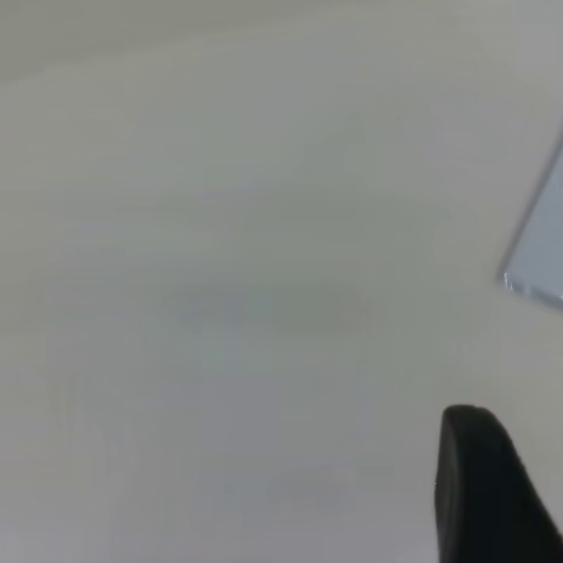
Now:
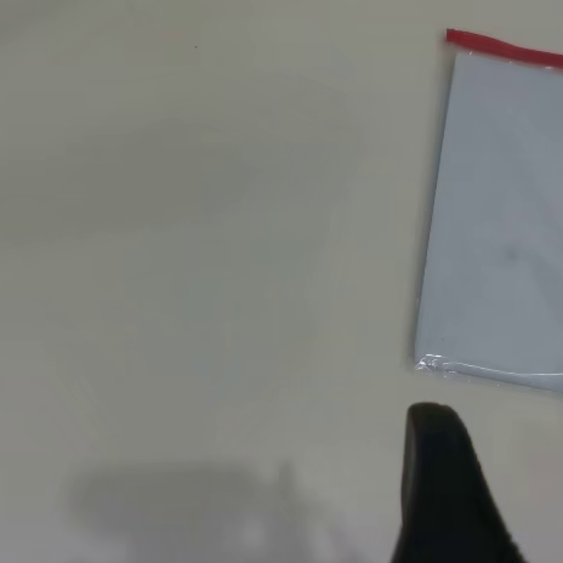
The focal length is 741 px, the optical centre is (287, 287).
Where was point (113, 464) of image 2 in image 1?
[260, 285]
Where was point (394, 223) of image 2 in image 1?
[511, 188]
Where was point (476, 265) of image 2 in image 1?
out of view
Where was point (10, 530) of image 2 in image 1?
[180, 305]
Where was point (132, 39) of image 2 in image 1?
[349, 33]
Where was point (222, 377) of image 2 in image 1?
[352, 254]
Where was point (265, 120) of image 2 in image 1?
[430, 101]
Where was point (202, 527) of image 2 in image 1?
[310, 343]
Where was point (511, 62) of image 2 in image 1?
out of view
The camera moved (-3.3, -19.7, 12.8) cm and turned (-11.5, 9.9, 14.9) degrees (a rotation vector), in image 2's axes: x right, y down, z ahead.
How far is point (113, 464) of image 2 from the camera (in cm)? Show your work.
Match in image 1: (260, 285)
Lens distortion: small
Without the rotation = (260, 285) rotated by (11.5, -9.9, -14.9) degrees = (109, 158)
Shift in y = 158 - 464 = -306 px
Pixels from centre = 158 - 287 = -129 px
Depth = (focal length · move down - pixels from centre · move ahead) / shift = (741 · (-19.7) - (-129) · 12.8) / (-306) = (-14597.7 - (-1651.2)) / (-306) = -12946.5 / (-306) = 42.3 cm
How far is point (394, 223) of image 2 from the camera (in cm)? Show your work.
Match in image 1: (511, 188)
Lens distortion: small
Without the rotation = (511, 188) rotated by (11.5, -9.9, -14.9) degrees = (333, -2)
Shift in y = -2 - 223 = -225 px
Pixels from centre = -2 - 287 = -289 px
Depth = (focal length · move down - pixels from centre · move ahead) / shift = (741 · (-19.7) - (-289) · 12.8) / (-225) = (-14597.7 - (-3699.2)) / (-225) = -10898.5 / (-225) = 48.4 cm
